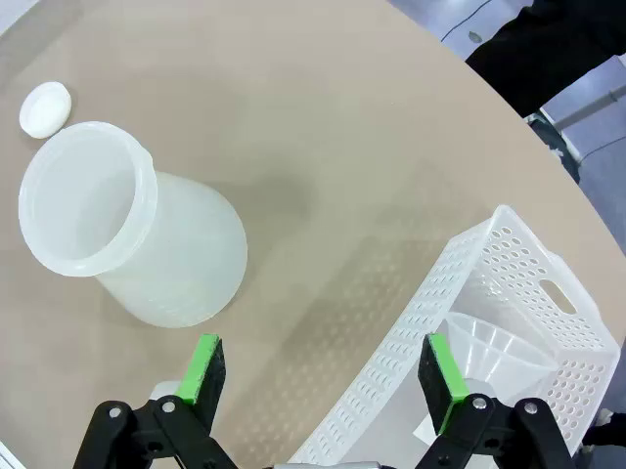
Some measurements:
the depth at the spot at 265,220?
(A) 27 centimetres (B) 17 centimetres
Answer:
A
Which one is closer to the lens, the spot at 37,71 or the spot at 552,62, in this image?
(A) the spot at 552,62 (B) the spot at 37,71
Answer:
B
If I'm looking through this camera, how far away is the spot at 382,200?
(A) 53 centimetres (B) 15 centimetres (C) 28 centimetres
Answer:
C
From the camera, how far is the spot at 97,246?
(A) 9 centimetres (B) 2 centimetres (C) 1 centimetre (D) 4 centimetres
Answer:
A
